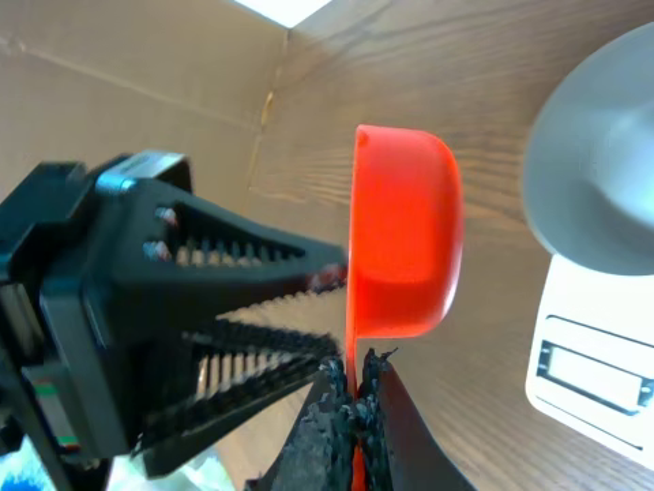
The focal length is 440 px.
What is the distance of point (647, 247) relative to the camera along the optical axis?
21.2cm

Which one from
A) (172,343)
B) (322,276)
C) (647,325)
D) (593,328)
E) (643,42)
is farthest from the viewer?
(593,328)

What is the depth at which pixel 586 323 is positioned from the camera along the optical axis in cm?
25.2

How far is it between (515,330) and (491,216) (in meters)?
0.095

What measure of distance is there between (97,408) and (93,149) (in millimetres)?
762

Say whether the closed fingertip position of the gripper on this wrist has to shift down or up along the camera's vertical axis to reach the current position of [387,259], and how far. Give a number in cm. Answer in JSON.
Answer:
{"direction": "up", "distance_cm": 3.1}

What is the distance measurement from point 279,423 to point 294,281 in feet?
1.654

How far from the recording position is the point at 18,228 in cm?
11.3

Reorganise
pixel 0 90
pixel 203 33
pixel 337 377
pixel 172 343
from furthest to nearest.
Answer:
1. pixel 203 33
2. pixel 0 90
3. pixel 172 343
4. pixel 337 377

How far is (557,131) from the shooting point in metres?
0.235

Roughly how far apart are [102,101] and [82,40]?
0.099m

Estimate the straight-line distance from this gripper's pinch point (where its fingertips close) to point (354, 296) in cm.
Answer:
2.4

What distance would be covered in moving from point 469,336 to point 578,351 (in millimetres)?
102

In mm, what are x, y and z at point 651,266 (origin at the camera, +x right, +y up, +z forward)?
(147, -10, 193)

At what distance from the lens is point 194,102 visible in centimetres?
83.7

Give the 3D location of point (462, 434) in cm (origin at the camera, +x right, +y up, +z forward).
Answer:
(10.5, -14.6, 33.7)

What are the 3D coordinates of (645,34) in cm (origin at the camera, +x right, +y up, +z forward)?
(14.5, 9.6, 19.3)

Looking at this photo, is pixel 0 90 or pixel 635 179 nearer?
pixel 635 179

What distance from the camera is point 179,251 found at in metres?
0.156

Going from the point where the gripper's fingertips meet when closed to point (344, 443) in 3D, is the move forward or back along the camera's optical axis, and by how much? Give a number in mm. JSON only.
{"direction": "back", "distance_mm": 27}

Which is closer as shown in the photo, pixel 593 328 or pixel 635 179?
pixel 635 179

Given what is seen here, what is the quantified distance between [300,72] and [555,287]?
2.106ft

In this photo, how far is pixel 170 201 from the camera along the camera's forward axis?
0.496 ft

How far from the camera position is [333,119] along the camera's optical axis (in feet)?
2.103

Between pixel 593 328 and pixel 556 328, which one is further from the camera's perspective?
pixel 556 328

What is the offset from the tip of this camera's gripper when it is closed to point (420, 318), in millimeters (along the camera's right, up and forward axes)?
(17, 18, 3)

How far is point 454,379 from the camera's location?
1.162ft
